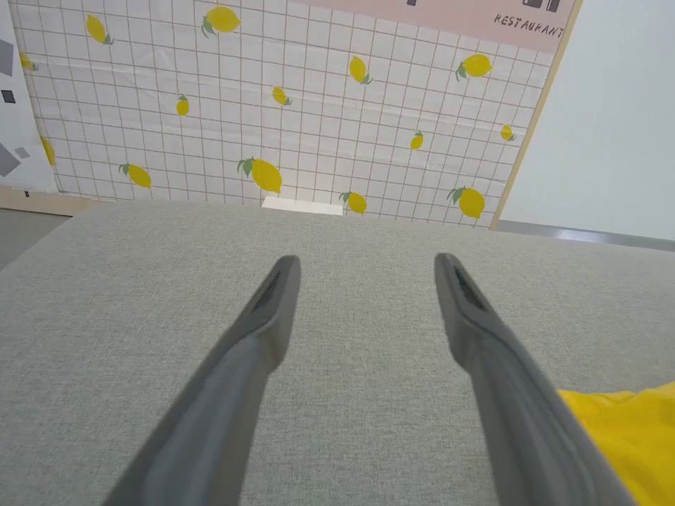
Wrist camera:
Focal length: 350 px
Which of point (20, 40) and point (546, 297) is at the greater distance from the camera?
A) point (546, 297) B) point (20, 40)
B) point (20, 40)
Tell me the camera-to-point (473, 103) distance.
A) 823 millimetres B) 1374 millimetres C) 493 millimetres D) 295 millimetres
A) 823 millimetres
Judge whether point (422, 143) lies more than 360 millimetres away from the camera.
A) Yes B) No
A) Yes
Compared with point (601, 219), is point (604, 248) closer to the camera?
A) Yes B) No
A) Yes
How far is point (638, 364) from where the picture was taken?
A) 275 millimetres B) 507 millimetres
A) 275 millimetres
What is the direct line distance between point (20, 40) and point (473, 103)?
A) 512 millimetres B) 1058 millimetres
B) 1058 millimetres
